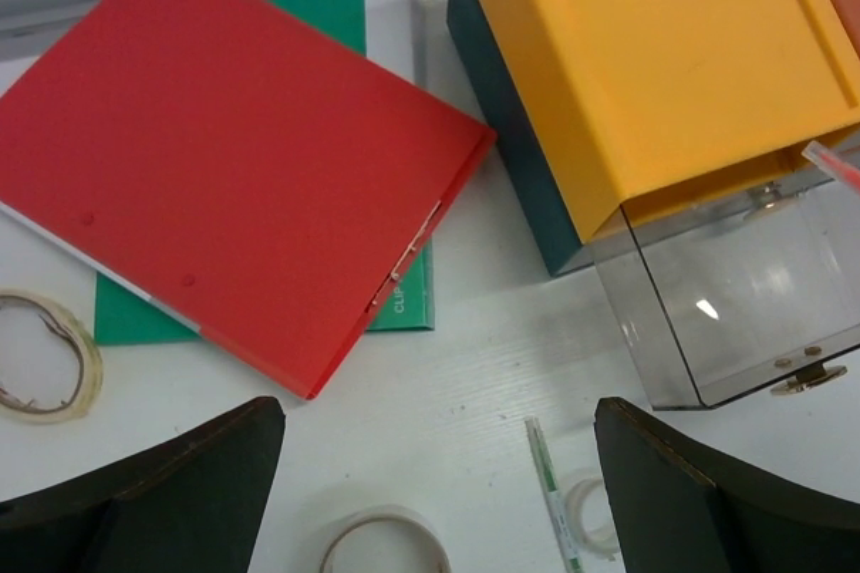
Scanning the image from right to left, would you reach the tape roll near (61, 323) before or after the gripper?

after

Suppose the gripper grabbed at its current spot and missed the tape roll; from the camera's view, was the tape roll to the right or left of the miss?

left

